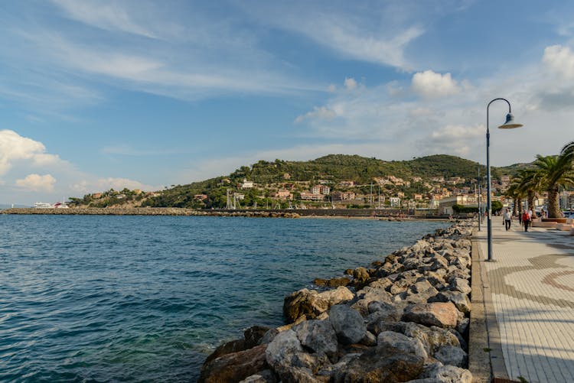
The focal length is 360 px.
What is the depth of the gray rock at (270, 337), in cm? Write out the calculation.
Opposite edges: (276, 328), (261, 344)
Physical size: about 40.4 cm
Size in pixels = sqrt((276 - 261)^2 + (344 - 328)^2) = 22 px
Depth = focal length * physical size / size in pixels = 360 * 40.4 / 22 = 661.1 cm
